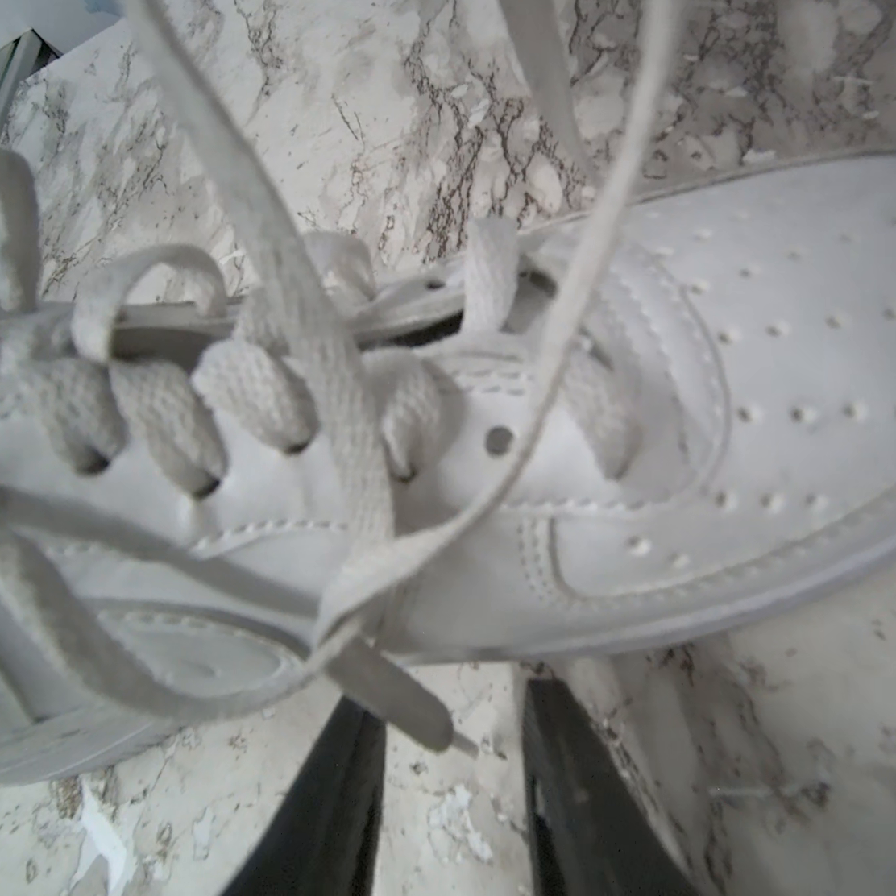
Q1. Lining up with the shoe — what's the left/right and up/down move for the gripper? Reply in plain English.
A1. Shift it 4.2 cm to the left and 4.8 cm up.

